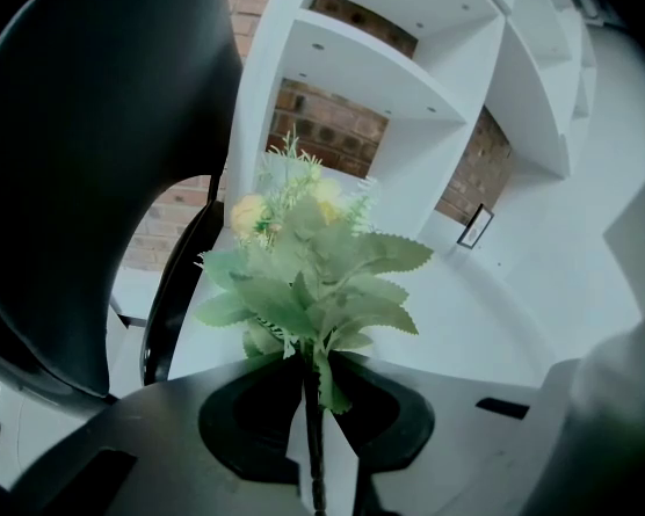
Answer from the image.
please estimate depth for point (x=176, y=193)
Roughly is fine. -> It's about 39 centimeters away.
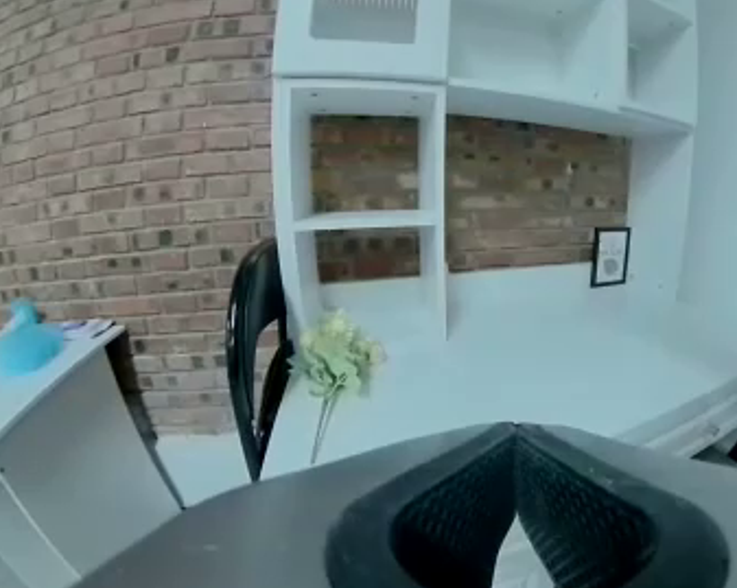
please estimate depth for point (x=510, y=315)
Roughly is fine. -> It's about 74 centimeters away.
